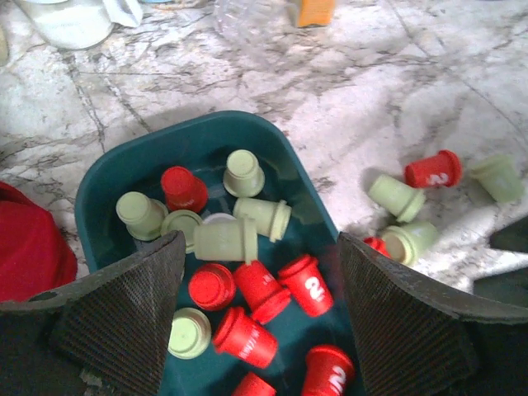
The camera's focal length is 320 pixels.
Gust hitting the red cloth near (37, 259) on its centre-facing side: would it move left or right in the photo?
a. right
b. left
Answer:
b. left
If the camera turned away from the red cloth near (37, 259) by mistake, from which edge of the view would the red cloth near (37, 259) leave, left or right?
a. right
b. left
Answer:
b. left
